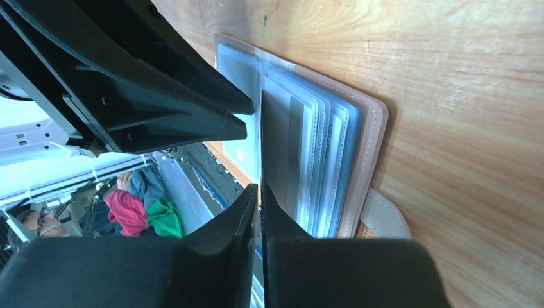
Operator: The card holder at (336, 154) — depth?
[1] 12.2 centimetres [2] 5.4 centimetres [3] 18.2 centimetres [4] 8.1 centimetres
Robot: [1] 12.2 centimetres
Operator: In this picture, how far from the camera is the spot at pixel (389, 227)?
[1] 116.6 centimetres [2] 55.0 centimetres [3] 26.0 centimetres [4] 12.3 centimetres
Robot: [4] 12.3 centimetres
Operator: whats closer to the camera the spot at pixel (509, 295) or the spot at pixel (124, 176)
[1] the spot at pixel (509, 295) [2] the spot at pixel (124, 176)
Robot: [1] the spot at pixel (509, 295)
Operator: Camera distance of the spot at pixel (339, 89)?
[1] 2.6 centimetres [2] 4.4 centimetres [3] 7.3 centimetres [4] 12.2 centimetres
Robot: [4] 12.2 centimetres
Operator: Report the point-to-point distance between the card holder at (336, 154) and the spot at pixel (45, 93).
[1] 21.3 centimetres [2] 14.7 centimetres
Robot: [2] 14.7 centimetres
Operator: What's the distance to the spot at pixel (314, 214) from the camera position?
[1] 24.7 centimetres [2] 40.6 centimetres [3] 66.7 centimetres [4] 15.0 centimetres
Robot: [4] 15.0 centimetres
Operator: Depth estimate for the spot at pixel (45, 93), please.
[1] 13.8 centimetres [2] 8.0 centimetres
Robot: [1] 13.8 centimetres
